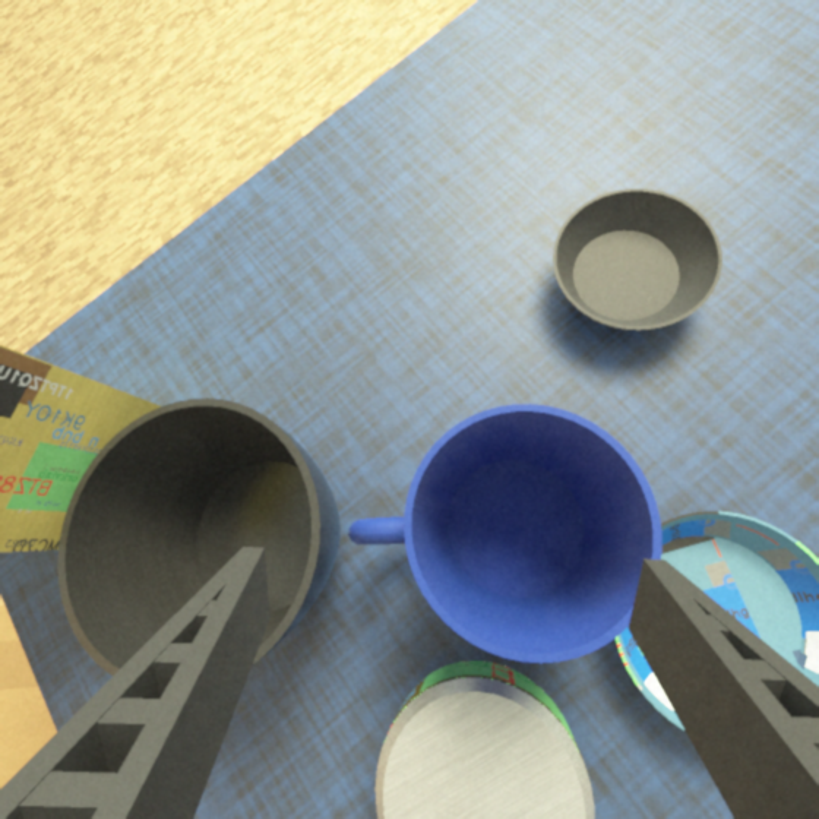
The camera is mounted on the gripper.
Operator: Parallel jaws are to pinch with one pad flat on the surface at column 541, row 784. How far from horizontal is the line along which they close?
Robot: 90 deg
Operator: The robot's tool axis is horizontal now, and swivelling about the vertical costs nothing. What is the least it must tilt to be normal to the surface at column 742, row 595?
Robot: 90 deg
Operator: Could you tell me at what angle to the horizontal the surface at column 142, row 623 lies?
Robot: 80 deg
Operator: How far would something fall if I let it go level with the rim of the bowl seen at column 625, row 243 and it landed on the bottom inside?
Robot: 0.018 metres
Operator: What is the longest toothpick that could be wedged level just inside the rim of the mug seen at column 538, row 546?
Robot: 0.078 metres
